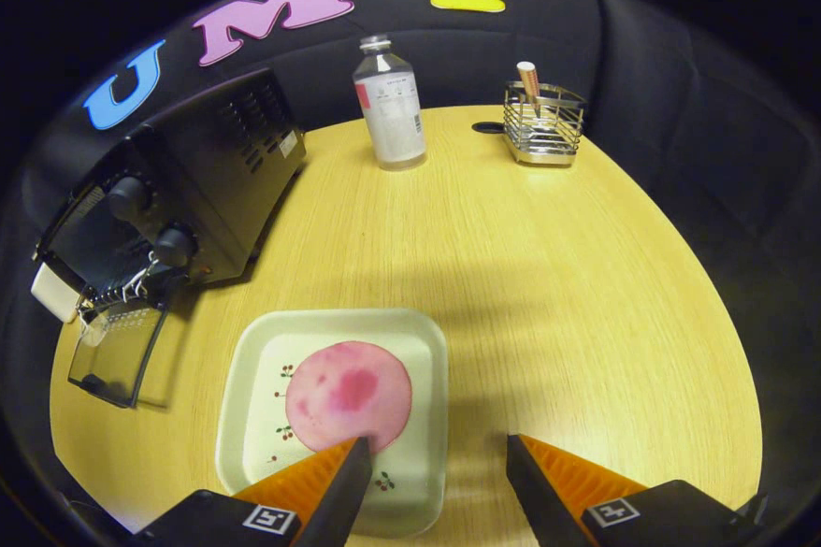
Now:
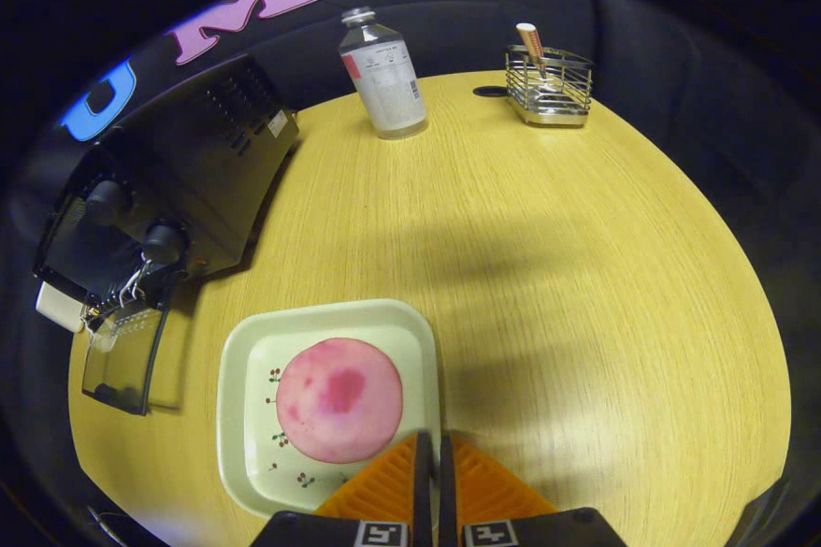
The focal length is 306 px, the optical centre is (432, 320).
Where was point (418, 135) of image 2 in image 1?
[416, 168]
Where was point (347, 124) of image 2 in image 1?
[351, 151]
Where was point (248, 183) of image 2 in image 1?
[256, 200]
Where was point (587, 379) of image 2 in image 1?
[553, 399]
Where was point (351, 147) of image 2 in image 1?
[353, 174]
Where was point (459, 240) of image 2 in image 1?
[445, 271]
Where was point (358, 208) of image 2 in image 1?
[356, 235]
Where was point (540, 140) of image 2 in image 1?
[529, 179]
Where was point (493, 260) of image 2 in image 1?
[474, 290]
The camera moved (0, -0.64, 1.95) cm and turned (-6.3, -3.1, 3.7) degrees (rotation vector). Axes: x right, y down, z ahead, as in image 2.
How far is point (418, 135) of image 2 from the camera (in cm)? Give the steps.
Same point in image 1: (416, 168)
Lens distortion: too large to triangulate
Depth ≈ 26.0 cm
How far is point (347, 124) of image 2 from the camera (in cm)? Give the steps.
Same point in image 1: (351, 151)
Lens distortion: too large to triangulate
Depth ≈ 30.6 cm
